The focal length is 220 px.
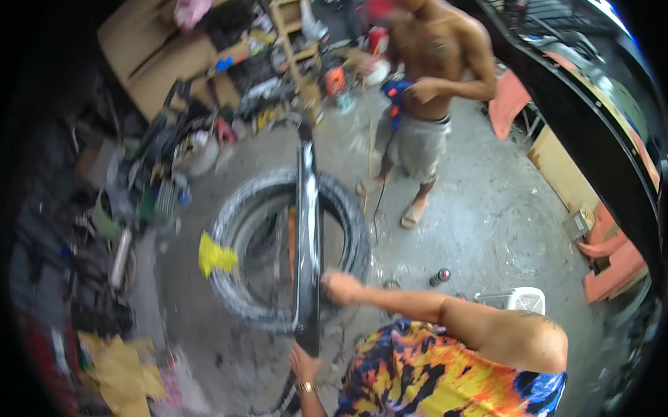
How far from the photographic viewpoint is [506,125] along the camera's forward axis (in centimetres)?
167.5

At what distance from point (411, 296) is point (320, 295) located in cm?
31.5

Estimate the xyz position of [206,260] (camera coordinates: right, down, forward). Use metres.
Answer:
(-0.505, 0.204, 0.751)

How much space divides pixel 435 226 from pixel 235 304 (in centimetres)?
142.0

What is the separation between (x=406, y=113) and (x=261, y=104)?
220.5 centimetres

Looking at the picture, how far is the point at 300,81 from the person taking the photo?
99.35 inches

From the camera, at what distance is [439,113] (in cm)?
84.1

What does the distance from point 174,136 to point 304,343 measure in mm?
2693

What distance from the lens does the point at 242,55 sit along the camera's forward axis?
1.62 meters

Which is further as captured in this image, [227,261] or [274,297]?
[274,297]

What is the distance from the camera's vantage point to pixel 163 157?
207.4 centimetres

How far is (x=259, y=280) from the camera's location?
5.002 feet

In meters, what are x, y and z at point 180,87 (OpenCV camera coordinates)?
(-2.048, -1.604, 2.062)

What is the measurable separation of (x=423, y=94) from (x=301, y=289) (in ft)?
2.54

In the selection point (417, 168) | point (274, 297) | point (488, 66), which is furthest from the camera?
point (417, 168)

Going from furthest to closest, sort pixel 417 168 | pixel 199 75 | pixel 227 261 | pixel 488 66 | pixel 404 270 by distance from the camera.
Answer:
pixel 199 75
pixel 404 270
pixel 417 168
pixel 227 261
pixel 488 66

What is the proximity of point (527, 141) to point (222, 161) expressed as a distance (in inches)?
142.87

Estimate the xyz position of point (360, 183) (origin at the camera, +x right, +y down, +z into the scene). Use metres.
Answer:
(0.215, -0.199, 1.768)

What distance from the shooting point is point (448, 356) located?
199 millimetres

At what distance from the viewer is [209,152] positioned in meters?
2.30

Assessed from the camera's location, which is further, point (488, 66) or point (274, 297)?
point (274, 297)

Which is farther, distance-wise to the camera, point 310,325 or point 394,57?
point 394,57

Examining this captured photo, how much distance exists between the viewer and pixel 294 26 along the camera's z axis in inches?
83.48
